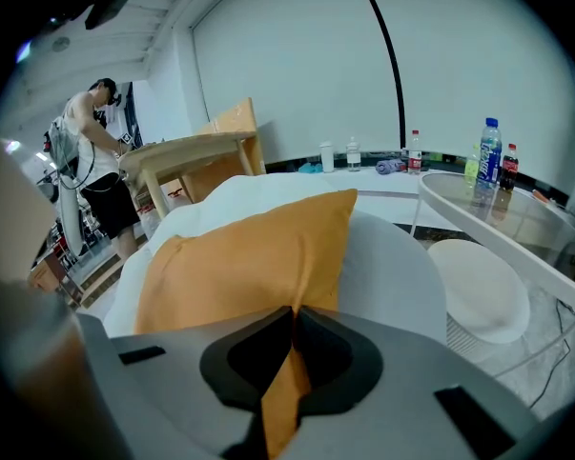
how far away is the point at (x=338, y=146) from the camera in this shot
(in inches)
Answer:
It's 33.5 in away.
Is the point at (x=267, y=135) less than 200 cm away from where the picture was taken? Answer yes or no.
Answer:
yes
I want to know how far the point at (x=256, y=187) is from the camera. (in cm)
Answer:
The depth is 38.6 cm.
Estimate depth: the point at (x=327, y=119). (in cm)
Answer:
Roughly 79.4 cm from the viewpoint.
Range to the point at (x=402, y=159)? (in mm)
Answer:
Close to 688 mm.
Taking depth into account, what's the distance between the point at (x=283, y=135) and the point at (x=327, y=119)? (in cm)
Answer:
Straight line: 35.6 cm.
